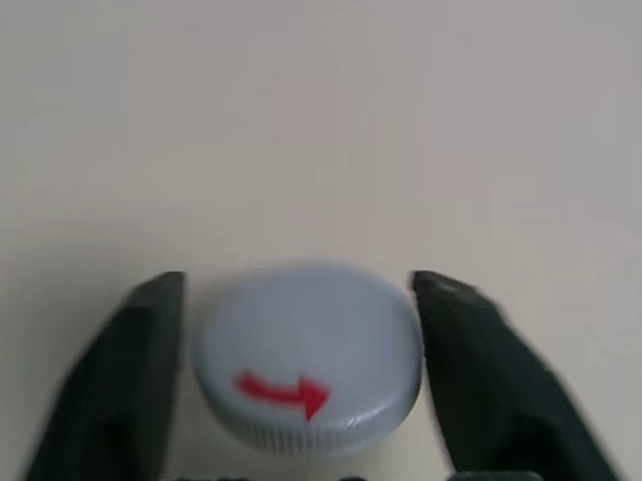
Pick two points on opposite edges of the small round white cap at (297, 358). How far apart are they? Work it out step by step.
Physical size ~ 4.8 cm
Opposite edges: (192, 358), (422, 358)
Size in pixels = 422 - 192 = 230 px
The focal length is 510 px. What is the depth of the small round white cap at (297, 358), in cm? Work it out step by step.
Distance from the camera = focal length * physical size / size in pixels = 510 * 4.8 / 230 = 10.6 cm
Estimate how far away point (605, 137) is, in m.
0.202
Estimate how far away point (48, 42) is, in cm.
27.3
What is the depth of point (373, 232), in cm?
19.0
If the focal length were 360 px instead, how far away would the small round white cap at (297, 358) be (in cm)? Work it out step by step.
Distance from the camera = focal length * physical size / size in pixels = 360 * 4.8 / 230 = 7.5 cm
